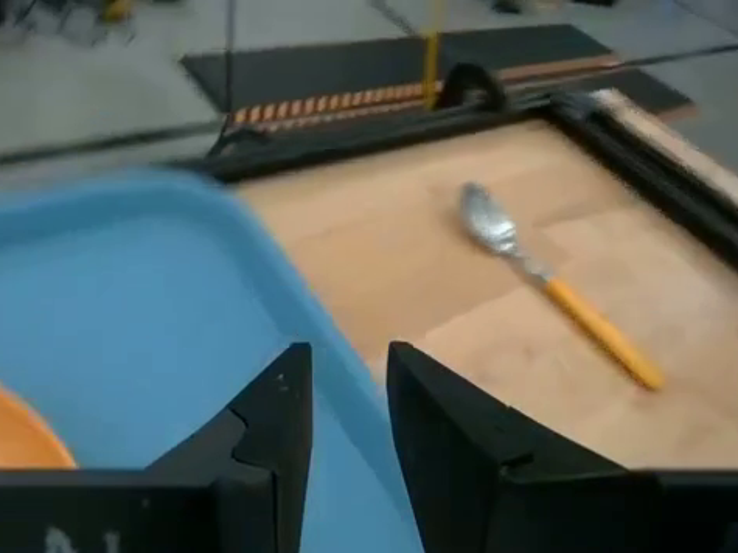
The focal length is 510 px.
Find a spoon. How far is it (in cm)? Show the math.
Location: (550, 288)
Edges: (462, 195), (645, 388)
Size in the image = √((645 − 462)² + (388 − 195)²) = 266 px
Real size ≈ 18.0 cm
Depth = focal length × real size / size in the image = 510 × 18.0 / 266 = 34.5 cm
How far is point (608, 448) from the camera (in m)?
0.291
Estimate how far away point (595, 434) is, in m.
0.295
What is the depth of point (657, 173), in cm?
50.0
